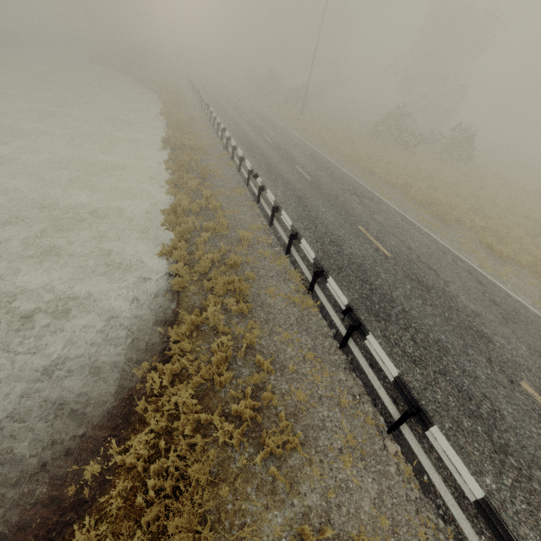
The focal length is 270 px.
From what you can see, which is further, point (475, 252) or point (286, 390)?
point (475, 252)

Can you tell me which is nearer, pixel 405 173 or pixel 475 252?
pixel 475 252

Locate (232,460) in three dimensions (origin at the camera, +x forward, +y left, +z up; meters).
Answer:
(4.73, 0.67, -3.32)

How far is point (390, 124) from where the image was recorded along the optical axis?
90.1ft

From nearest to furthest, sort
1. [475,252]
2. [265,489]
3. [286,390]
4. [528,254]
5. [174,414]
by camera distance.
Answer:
1. [265,489]
2. [174,414]
3. [286,390]
4. [475,252]
5. [528,254]

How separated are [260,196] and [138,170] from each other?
24.8 ft

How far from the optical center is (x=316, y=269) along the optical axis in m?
8.23

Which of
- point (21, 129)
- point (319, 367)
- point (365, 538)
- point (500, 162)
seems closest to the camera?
point (365, 538)

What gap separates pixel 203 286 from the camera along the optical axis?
7.96m

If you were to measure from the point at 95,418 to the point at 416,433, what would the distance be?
6222mm

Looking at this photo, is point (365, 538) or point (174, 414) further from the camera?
point (174, 414)

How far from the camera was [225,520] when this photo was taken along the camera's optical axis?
4.14 m

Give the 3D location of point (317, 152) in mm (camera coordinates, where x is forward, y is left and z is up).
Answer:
(20844, -3615, 9087)

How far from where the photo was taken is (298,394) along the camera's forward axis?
5.61m

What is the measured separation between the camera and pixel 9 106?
69.6 feet

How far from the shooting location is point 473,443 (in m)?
5.31

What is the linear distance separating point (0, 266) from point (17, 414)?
17.2 ft
